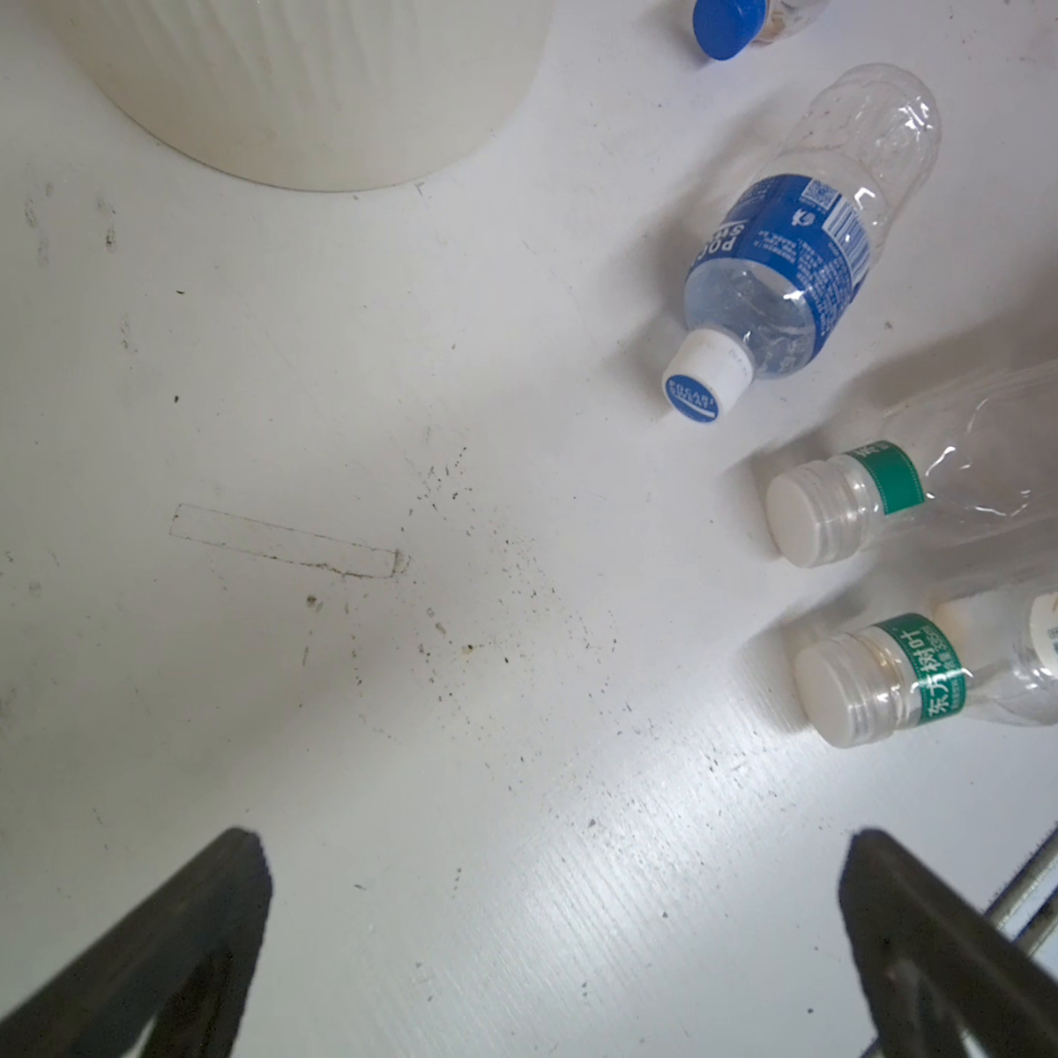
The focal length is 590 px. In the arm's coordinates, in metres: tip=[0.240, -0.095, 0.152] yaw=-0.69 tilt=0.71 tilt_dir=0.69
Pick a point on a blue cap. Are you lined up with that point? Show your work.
Blue cap: at (726, 41)
Spot straight below the gripper: (492, 757)
Gap right in the image ≈ 0.105 m
Gap up in the image ≈ 0.305 m
Image right, in the arm's axes = (cos(yaw), sin(yaw)) = (cos(-0.69), sin(-0.69)) = (0.771, -0.637)
Image up, in the arm's axes = (-sin(yaw), cos(yaw)) = (0.637, 0.771)
Move = gap right × image right + gap up × image up = 0.105 × (0.771, -0.637) + 0.305 × (0.637, 0.771) = (0.275, 0.168) m
New position = tip + move = (0.240, -0.095) + (0.275, 0.168) = (0.515, 0.073) m
Distance to move = √(0.275² + 0.168²) = 0.322 m
Lined up (within 0.02 m)? 0.322 ≥ 0.02, so no
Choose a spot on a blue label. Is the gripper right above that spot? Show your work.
Blue label: at (791, 226)
Spot straight below the gripper: (492, 757)
Gap right in the image ≈ 0.105 m
Gap up in the image ≈ 0.182 m
Image right, in the arm's axes = (cos(yaw), sin(yaw)) = (cos(-0.69), sin(-0.69)) = (0.771, -0.637)
Image up, in the arm's axes = (-sin(yaw), cos(yaw)) = (0.637, 0.771)
Move = gap right × image right + gap up × image up = 0.105 × (0.771, -0.637) + 0.182 × (0.637, 0.771) = (0.197, 0.073) m
New position = tip + move = (0.240, -0.095) + (0.197, 0.073) = (0.437, -0.022) m
Distance to move = √(0.197² + 0.073²) = 0.210 m
Lined up (within 0.02 m)? 0.210 ≥ 0.02, so no
